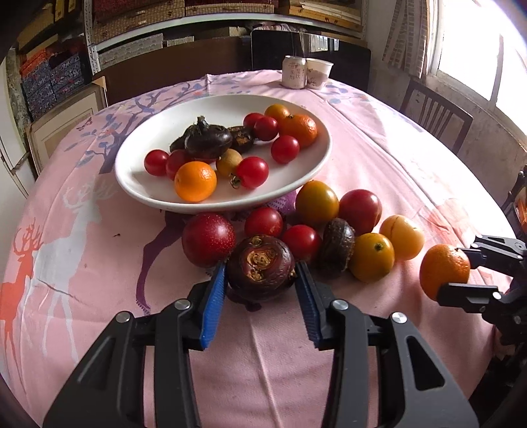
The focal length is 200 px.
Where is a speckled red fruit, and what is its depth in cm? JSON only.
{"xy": [208, 239], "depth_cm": 12.6}
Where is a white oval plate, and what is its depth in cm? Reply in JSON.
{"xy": [152, 191], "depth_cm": 18.2}
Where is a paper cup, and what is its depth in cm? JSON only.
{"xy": [318, 74], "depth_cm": 42.3}
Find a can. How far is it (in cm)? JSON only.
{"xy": [294, 76], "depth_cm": 42.7}
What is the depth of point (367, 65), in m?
1.065
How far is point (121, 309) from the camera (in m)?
0.117
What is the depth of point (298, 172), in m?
0.194
